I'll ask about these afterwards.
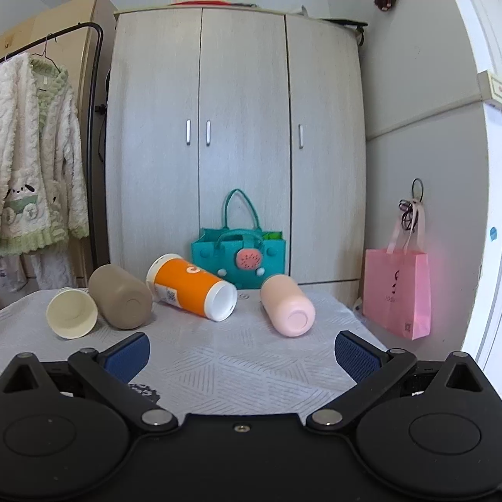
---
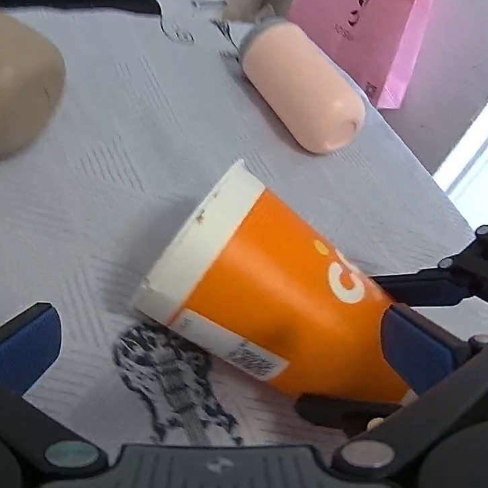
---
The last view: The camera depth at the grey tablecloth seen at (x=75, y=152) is 11.6 in.
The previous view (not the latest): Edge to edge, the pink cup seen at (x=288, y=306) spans 2.2 in.
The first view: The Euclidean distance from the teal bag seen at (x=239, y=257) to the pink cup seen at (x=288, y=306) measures 19.7 in.
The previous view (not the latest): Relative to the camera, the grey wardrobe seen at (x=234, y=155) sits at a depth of 38.3 in.
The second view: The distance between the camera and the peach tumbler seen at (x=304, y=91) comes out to 13.9 in.
